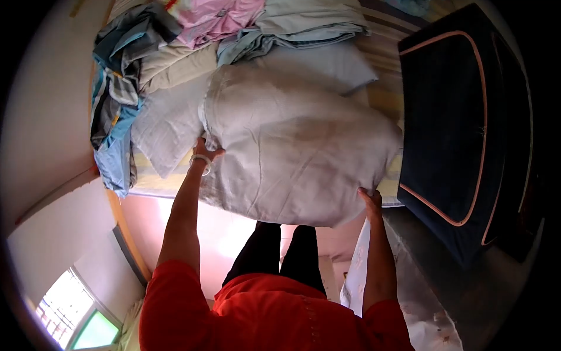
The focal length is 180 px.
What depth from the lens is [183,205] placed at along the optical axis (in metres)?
0.33

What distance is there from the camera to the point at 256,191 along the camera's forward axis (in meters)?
0.56

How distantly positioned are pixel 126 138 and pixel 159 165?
18.9 cm

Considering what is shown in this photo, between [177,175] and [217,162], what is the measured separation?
0.21 meters

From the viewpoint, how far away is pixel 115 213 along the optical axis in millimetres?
1274

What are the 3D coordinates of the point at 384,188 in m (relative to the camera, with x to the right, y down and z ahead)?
(0.381, 0.050, 0.582)

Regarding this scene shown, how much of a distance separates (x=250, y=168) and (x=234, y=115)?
0.18 meters

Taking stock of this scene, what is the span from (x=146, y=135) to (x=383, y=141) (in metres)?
0.79

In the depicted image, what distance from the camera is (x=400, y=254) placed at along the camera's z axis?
23.10 inches

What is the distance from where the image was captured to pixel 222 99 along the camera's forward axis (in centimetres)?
36.9

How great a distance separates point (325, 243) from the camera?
1221 mm

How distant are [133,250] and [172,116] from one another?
1778mm

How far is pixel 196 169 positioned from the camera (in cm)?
42.0

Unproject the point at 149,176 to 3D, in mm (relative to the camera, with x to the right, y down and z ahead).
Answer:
(-554, 8, 620)

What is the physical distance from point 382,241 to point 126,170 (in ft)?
3.00

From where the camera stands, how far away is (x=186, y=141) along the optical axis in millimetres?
516

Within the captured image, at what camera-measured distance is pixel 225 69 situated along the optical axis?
0.37 metres

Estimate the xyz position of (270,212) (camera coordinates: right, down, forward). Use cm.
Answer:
(-3.4, 12.2, 58.7)
